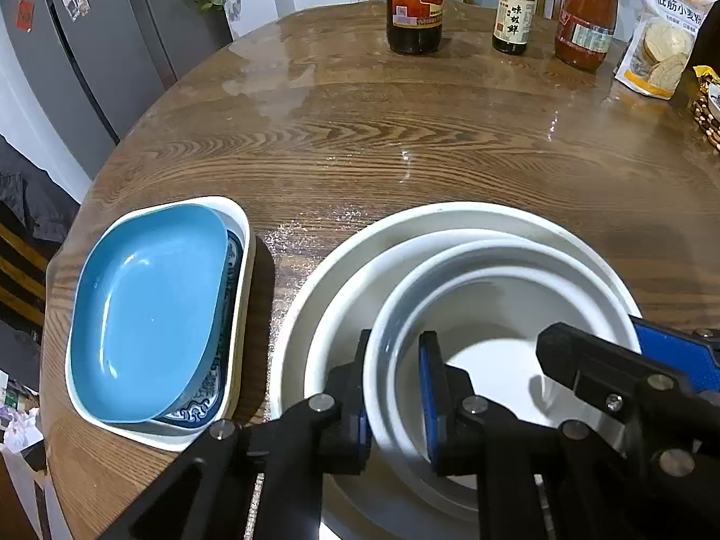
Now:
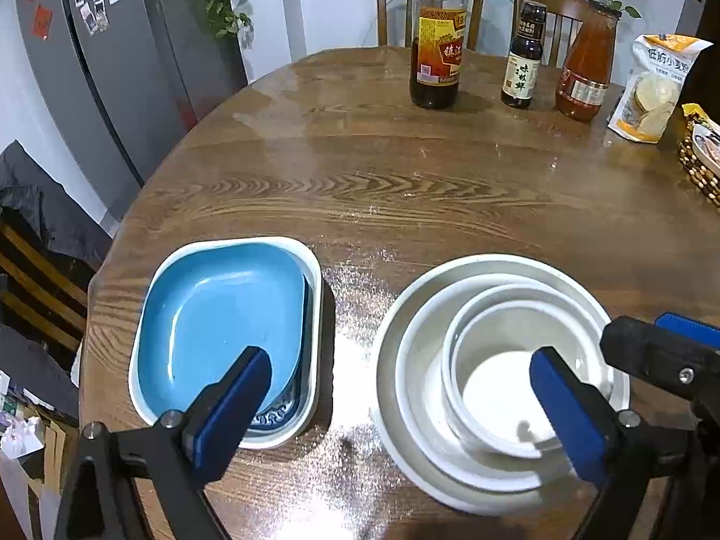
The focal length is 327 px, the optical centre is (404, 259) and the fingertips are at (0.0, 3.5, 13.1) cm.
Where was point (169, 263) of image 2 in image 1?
[105, 235]
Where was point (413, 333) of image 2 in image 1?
[340, 310]
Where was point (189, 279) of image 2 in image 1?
[123, 251]
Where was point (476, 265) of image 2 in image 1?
[440, 216]
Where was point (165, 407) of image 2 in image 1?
[95, 398]
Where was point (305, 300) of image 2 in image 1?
[228, 269]
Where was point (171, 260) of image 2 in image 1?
[108, 232]
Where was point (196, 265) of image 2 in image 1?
[129, 236]
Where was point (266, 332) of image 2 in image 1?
[192, 308]
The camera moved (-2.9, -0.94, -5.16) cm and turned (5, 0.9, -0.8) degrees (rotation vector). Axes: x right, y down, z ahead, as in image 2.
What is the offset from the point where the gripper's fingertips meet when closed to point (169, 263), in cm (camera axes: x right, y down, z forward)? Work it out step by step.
In image 1: (105, 235)
Lens distortion: too large to triangulate
Depth ~ 20.3 cm
Right of the camera ~ -17.9 cm
Down from the camera ~ 0.3 cm
From the fingertips = (right, down, depth) - fingertips = (-17.9, 0.3, 20.3) - (0.0, 3.5, 13.1) = (-17.9, -3.2, 7.2) cm
Would closing now pinch that exact spot? no
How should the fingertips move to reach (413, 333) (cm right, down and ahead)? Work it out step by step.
In image 1: (340, 310)
Lens distortion: small
Corrected for the turn = (340, 310) rotated by (-5, -0.9, 0.8) degrees = (333, 339)
Parallax in x = 333 - 413 = -80 px
Pixels from centre = 333 - 404 = -71 px
Depth = (focal length * move right - pixels from centre * move ahead) / parallax = (327 * (-2.9) - (-71) * (-5.16)) / (-80) = (-948.3 - 366.36) / (-80) = -1314.66 / (-80) = 16.4 cm
Right of the camera = (x - centre x) * depth / focal length = (413 - 404) * 16.4 / 327 = 0.5 cm
Down from the camera = (y - centre y) * depth / focal length = (333 - 259) * 16.4 / 327 = 3.7 cm
From the fingertips = (right, down, depth) - fingertips = (0.5, 3.7, 16.4) - (0.0, 3.5, 13.1) = (0.5, 0.2, 3.3) cm
Would closing now pinch that exact spot? no
